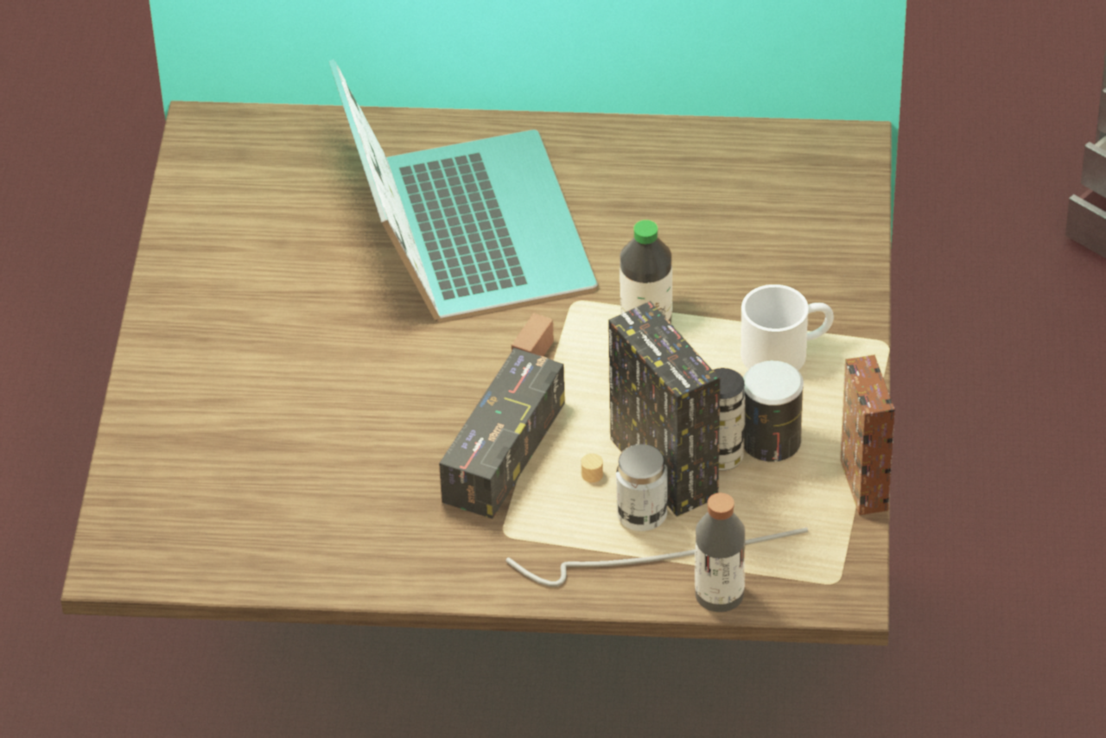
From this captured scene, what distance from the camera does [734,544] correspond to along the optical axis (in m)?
4.135

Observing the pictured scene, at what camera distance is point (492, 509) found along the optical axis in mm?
4310

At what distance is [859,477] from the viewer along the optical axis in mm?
4276

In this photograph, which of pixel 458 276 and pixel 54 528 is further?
pixel 54 528

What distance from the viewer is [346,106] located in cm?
456.7

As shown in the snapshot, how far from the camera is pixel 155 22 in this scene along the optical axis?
4.785m

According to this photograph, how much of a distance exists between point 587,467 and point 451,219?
0.495 meters

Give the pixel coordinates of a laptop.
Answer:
(474, 219)

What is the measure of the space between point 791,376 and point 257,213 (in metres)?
0.813

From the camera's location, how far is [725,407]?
428.7cm

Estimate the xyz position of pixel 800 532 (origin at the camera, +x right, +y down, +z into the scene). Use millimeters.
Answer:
(298, 197, 4291)

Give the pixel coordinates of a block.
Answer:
(536, 335)

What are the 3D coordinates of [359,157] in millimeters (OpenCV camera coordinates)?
(-260, -284, 4791)

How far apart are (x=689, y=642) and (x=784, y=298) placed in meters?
1.034

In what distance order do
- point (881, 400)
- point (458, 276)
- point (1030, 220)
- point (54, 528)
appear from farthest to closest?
point (1030, 220) → point (54, 528) → point (458, 276) → point (881, 400)

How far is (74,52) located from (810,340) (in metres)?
2.272

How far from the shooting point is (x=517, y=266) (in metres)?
4.616

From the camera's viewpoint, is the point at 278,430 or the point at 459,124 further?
the point at 459,124

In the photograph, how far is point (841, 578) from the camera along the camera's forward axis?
4.245 m
